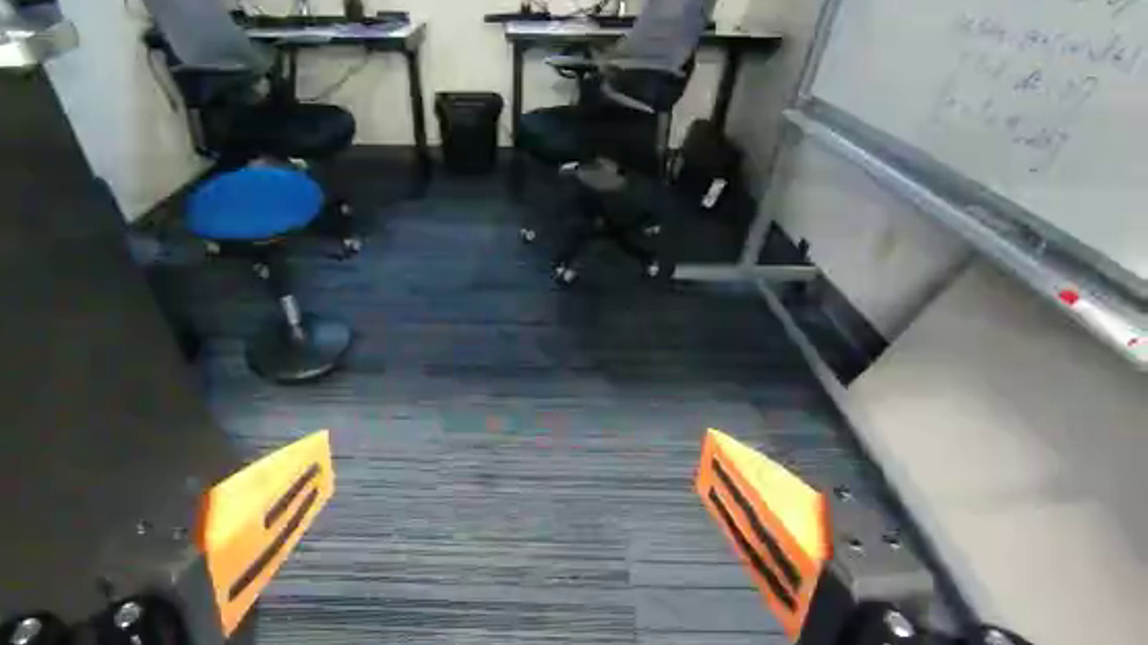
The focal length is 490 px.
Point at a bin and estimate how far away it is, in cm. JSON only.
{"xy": [468, 133], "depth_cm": 271.2}
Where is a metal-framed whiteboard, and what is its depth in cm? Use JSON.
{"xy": [1024, 44], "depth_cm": 81.8}
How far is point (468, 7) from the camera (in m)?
2.555
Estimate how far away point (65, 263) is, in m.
0.567
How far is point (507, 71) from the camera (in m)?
2.740
